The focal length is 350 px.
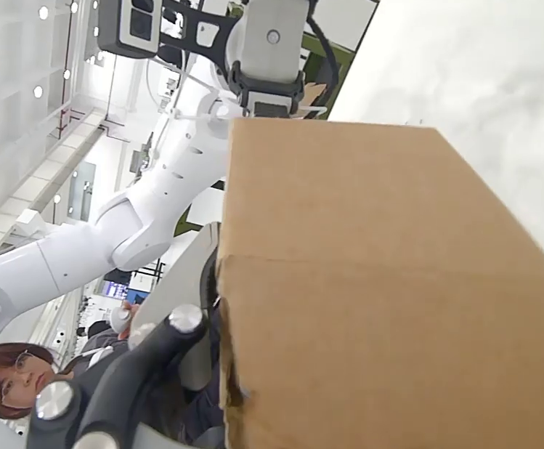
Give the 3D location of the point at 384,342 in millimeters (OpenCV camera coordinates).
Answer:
(21, 22, 68)

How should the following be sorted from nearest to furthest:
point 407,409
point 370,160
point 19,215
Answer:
point 407,409
point 370,160
point 19,215

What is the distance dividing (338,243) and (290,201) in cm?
1.8

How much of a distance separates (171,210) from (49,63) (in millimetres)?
7138

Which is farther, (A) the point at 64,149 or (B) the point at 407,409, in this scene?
(A) the point at 64,149

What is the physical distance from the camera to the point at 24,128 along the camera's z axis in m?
5.614

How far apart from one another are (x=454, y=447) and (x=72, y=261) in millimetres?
462

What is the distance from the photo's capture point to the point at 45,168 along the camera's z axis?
580.0cm

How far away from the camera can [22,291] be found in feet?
1.308

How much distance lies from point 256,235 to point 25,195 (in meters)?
6.823

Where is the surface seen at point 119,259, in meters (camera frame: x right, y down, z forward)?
(-0.205, 0.043, 0.441)

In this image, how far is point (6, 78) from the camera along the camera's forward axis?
4.821m

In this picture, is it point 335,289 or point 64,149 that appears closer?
point 335,289

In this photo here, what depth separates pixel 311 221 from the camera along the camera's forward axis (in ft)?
0.285

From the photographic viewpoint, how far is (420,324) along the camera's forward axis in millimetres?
71

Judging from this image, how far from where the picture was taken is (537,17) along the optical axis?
9.92 inches

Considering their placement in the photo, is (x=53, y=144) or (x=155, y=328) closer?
(x=155, y=328)

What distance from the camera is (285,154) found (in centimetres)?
11.0

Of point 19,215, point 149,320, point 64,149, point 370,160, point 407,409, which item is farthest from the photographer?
point 64,149

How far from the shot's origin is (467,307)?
74 mm

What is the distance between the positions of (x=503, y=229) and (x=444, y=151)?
0.133ft

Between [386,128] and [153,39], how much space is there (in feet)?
0.602

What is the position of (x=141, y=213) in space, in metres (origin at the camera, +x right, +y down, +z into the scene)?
(-0.175, -0.017, 0.438)
